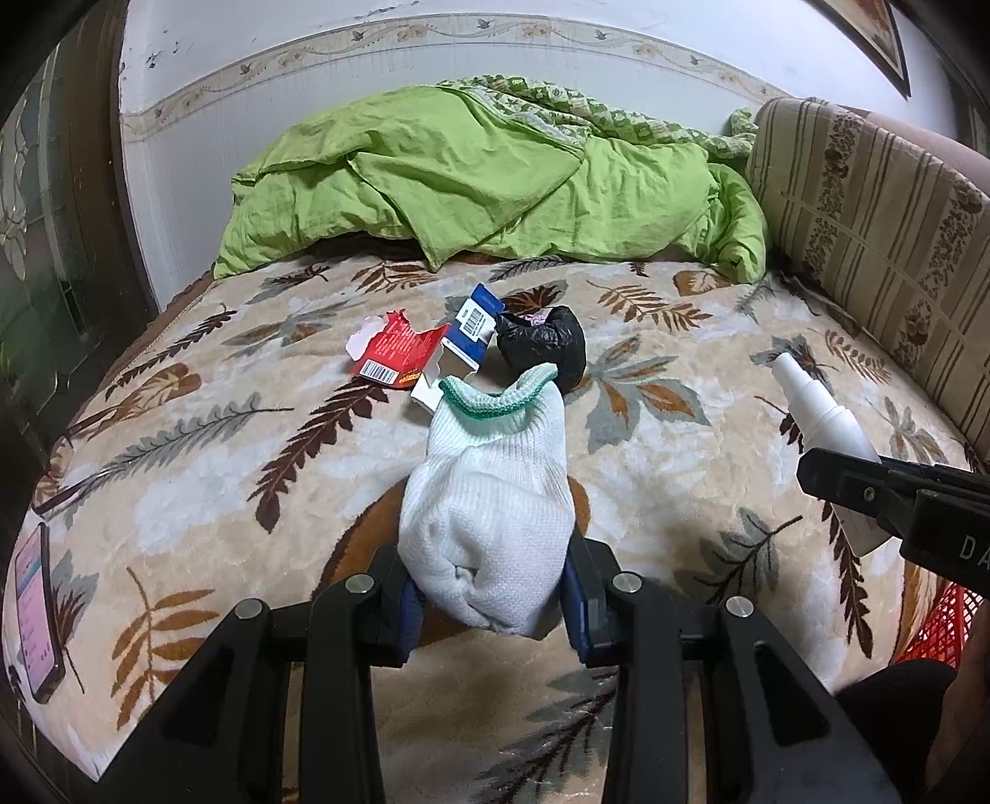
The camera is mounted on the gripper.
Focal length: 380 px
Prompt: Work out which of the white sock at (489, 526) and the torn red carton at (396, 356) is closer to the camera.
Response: The white sock

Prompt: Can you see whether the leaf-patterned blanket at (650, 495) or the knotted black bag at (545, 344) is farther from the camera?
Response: The knotted black bag

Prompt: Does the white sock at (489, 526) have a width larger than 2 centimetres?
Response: Yes

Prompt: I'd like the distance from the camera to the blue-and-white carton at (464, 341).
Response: Approximately 28.1 centimetres

